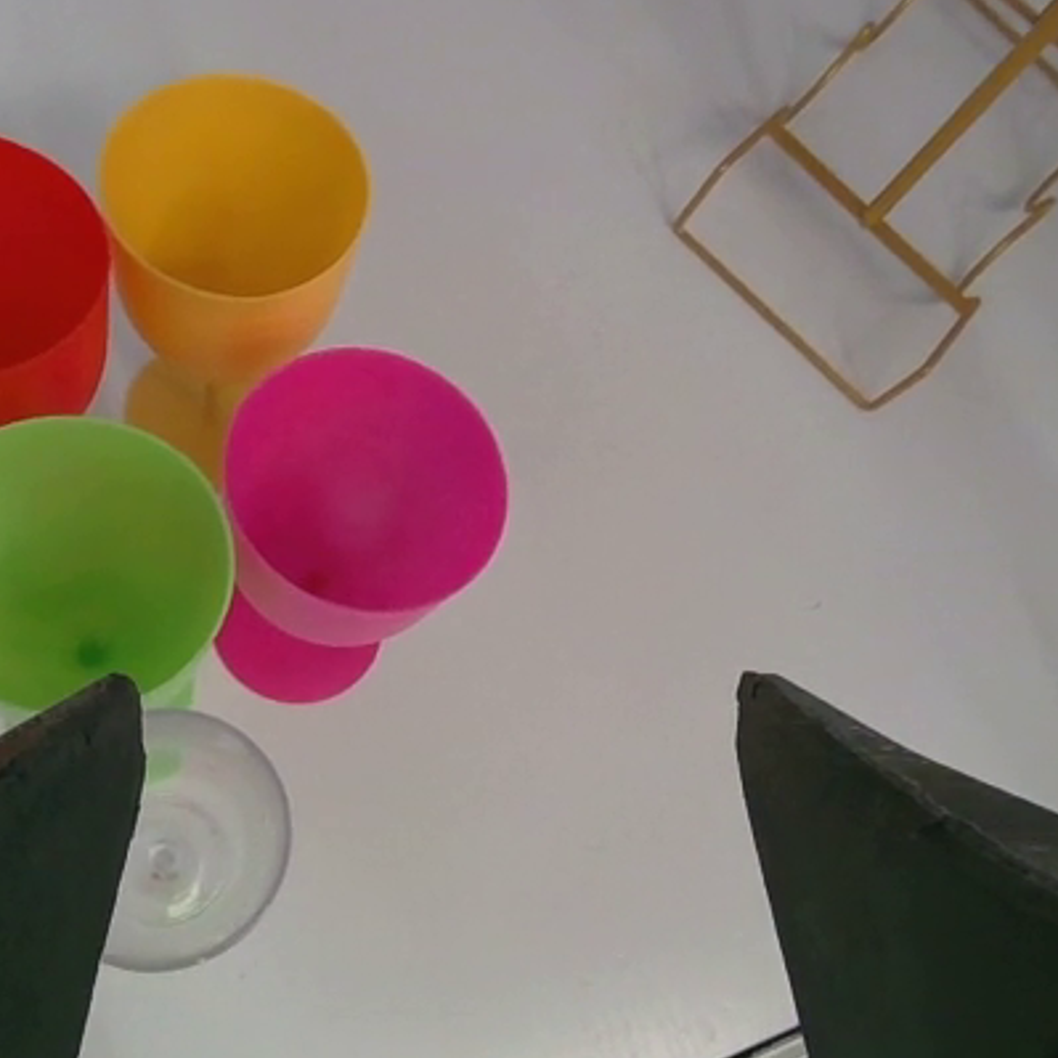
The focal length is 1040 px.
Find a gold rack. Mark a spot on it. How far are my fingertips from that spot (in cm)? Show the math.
Where the fingertips would meet: at (437, 703), depth ≈ 14.9 cm
Gold rack: at (995, 3), depth ≈ 70.5 cm
Forward = object depth − fingertip depth = 70.5 − 14.9 = 55.6 cm
Right of the fingertips ≈ 37.7 cm
Down from the fingertips ≈ -41.3 cm
Total distance = √(forward² + right² + down²) = √(55.6² + 37.7² + (-41.3)²) = 78.9 cm
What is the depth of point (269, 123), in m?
0.340
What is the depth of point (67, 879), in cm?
11.9
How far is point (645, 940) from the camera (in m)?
0.449
